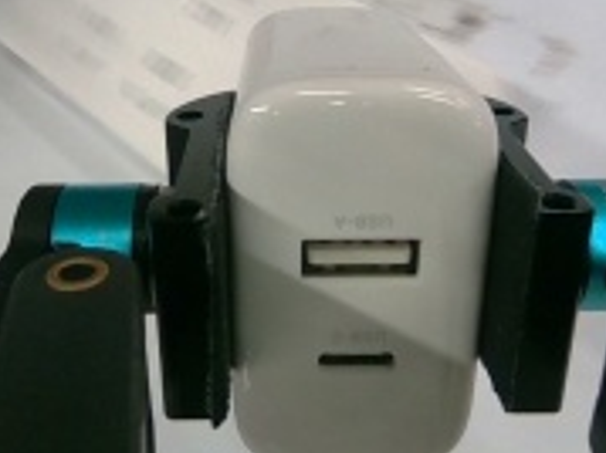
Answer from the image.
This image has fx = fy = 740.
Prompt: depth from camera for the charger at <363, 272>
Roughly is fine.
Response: About 9 cm

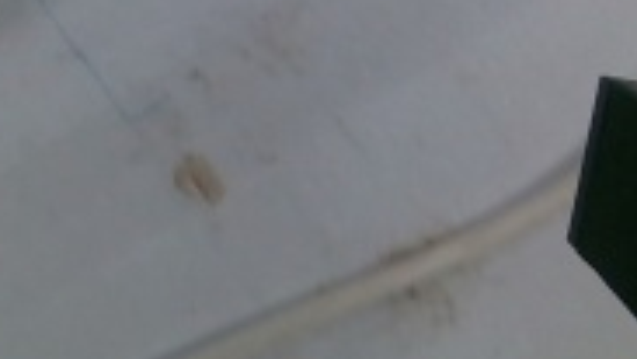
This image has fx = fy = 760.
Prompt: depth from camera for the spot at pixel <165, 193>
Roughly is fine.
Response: About 21 cm

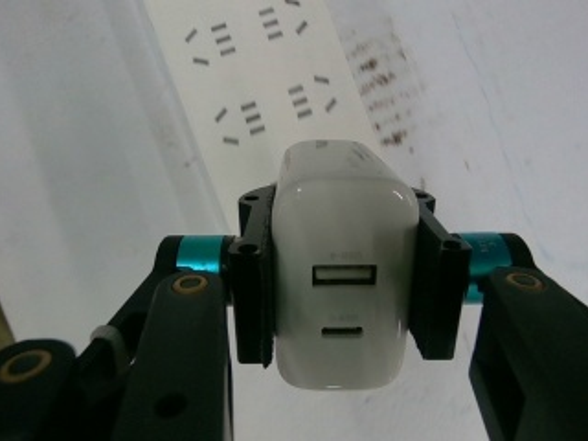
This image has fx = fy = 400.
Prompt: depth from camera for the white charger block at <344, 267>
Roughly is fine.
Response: About 9 cm

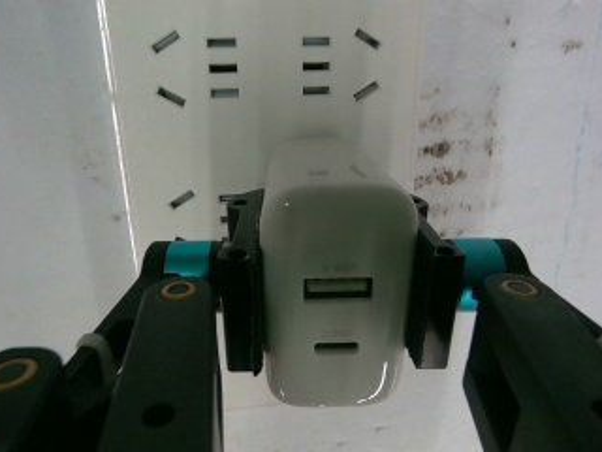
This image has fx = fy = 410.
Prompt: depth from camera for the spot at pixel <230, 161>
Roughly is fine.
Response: About 12 cm

